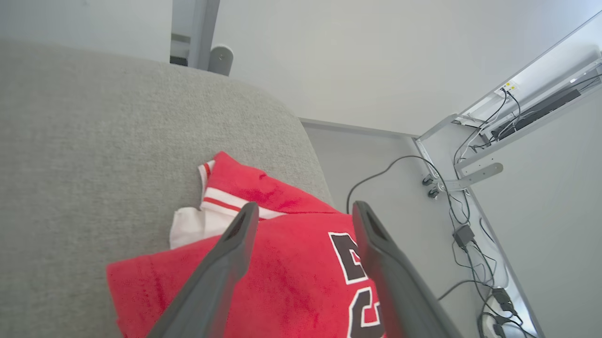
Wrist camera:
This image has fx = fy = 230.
- Would you say the grey post at pixel (197, 33) or the spot at (528, 217) is farther from the camera?
- The spot at (528, 217).
- What's farther from the viewpoint: the spot at (181, 44) or the spot at (132, 22)?
- The spot at (181, 44).
- Which sits in front relative to the camera, the spot at (482, 34) or the spot at (72, 206)?
- The spot at (72, 206).
- What's the depth to the spot at (467, 166) (m)?
- Roughly 1.147 m.
- how far is it the grey post at pixel (197, 33) to the spot at (528, 217)
Answer in m.
- Roughly 1.193 m.
